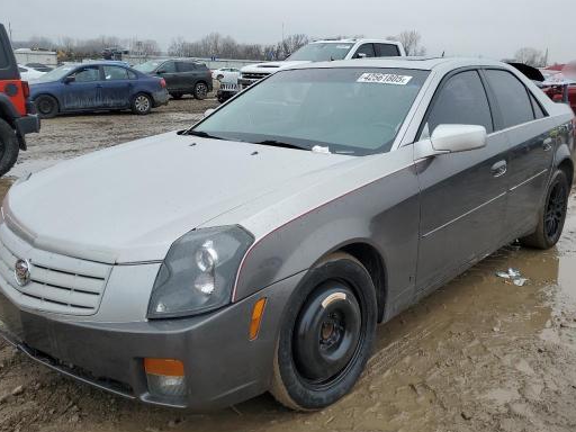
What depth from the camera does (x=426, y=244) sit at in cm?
314

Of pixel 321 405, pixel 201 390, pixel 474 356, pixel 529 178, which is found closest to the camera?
pixel 201 390

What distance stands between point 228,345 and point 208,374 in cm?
13

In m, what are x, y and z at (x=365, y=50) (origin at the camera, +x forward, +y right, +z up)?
(12.59, 1.71, 3.67)

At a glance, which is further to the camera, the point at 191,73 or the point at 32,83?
the point at 191,73

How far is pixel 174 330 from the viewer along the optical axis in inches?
82.5

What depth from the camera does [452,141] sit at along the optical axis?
2.99m

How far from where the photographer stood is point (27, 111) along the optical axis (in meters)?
8.20

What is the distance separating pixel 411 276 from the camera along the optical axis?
3.08m

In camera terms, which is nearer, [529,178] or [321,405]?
[321,405]

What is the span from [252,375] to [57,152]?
342 inches

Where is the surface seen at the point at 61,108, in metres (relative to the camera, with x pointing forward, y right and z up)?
(14.91, -5.82, 2.76)

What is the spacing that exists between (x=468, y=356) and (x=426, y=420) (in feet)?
2.35

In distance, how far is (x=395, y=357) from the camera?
3.18 metres

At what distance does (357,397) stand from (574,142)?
11.8 ft

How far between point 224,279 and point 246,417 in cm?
84

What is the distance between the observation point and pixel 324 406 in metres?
2.66

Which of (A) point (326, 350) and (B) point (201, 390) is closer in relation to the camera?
(B) point (201, 390)

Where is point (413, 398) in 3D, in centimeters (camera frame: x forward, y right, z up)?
(277, 61, -89)

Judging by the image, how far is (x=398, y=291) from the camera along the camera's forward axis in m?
3.01

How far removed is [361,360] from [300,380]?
0.43m

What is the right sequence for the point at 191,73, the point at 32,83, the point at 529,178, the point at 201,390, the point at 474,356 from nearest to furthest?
the point at 201,390, the point at 474,356, the point at 529,178, the point at 32,83, the point at 191,73

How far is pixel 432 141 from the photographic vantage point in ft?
10.0
